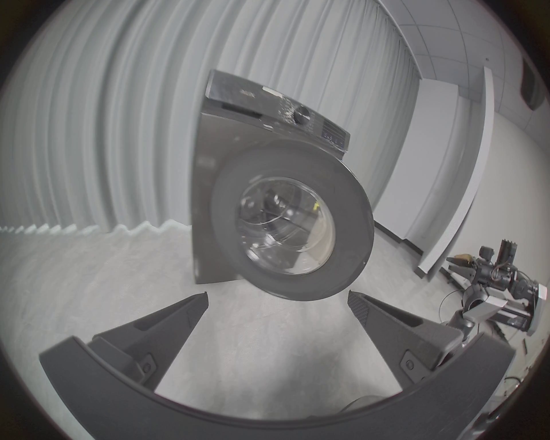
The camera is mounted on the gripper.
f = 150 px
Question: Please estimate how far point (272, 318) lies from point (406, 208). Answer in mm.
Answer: Estimated: 2592 mm.

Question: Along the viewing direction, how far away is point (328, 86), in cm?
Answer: It's 87.3 cm away.

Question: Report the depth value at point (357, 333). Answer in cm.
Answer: About 61.2 cm.

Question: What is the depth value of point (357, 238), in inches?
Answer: Depth: 12.1 in.

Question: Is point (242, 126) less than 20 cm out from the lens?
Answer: No.

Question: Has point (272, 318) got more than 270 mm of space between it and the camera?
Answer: Yes.

